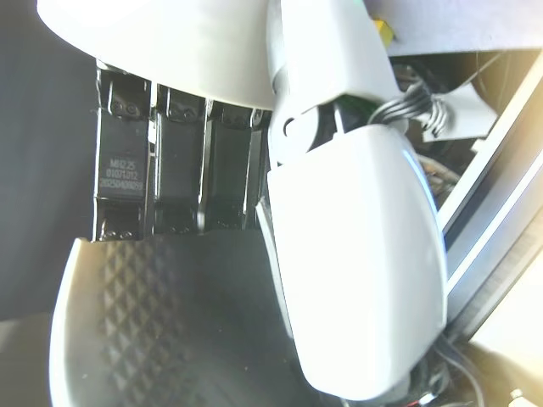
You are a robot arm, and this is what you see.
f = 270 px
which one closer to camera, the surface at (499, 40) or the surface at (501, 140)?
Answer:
the surface at (499, 40)
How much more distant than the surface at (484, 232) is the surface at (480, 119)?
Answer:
526 mm
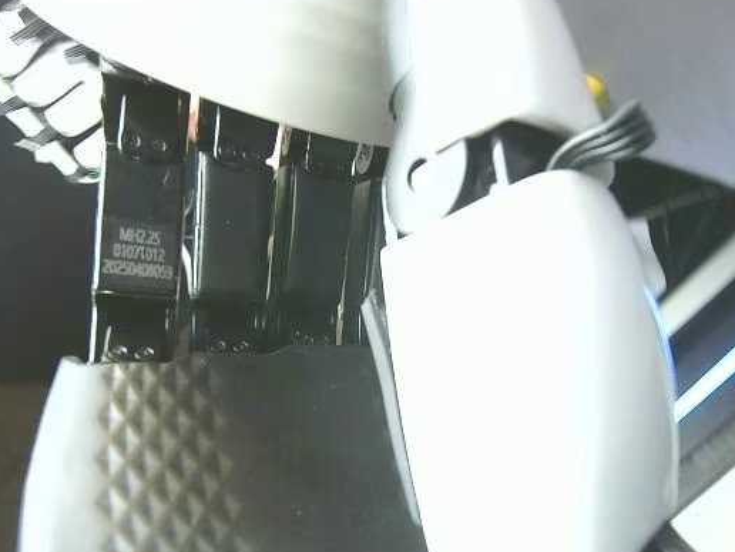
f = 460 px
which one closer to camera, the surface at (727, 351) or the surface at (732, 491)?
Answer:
the surface at (732, 491)
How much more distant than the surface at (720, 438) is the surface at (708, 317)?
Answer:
73 mm
